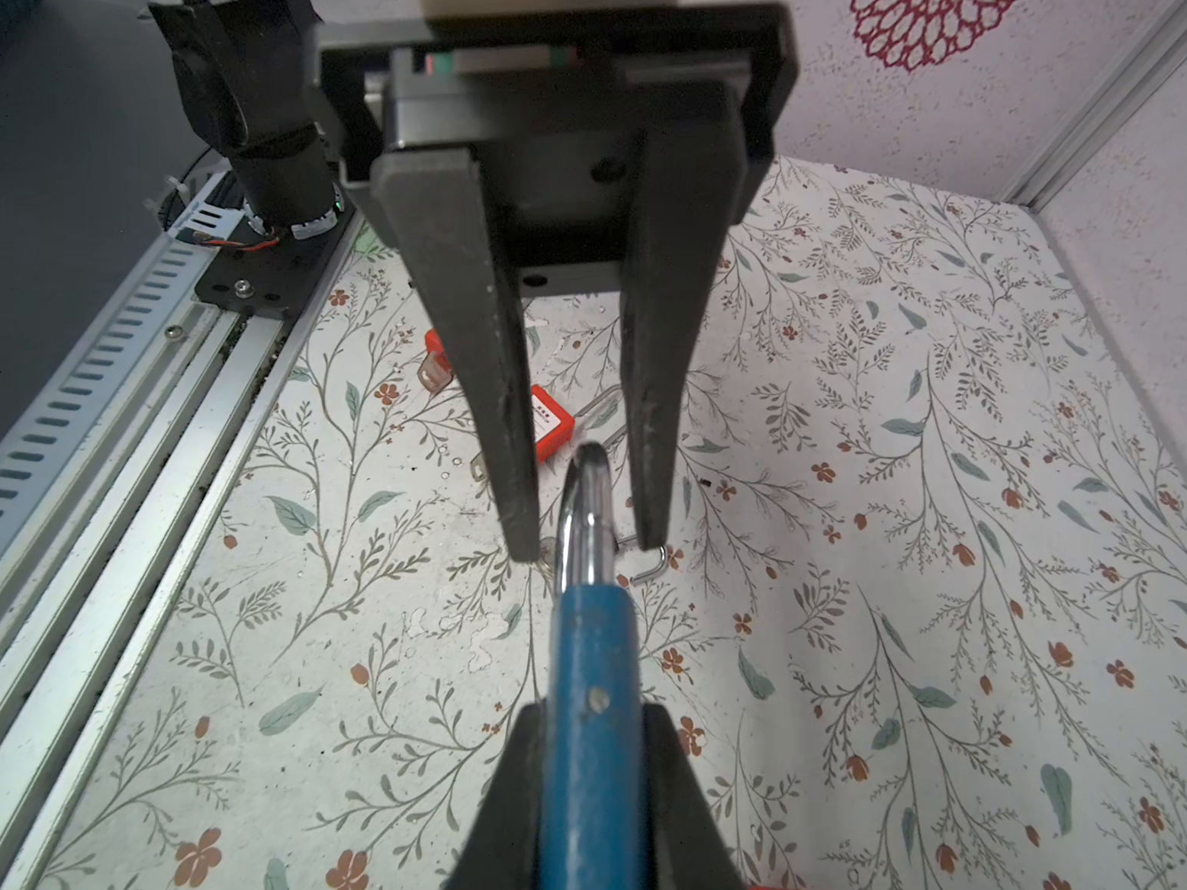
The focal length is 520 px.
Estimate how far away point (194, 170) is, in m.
0.43
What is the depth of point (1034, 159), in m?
0.63
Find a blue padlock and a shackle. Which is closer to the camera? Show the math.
Blue padlock: pixel (590, 734), depth ≈ 6.9 cm
Shackle: pixel (587, 506), depth ≈ 9.3 cm
Depths: 6.9 < 9.3
Answer: blue padlock
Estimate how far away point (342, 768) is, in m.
0.24
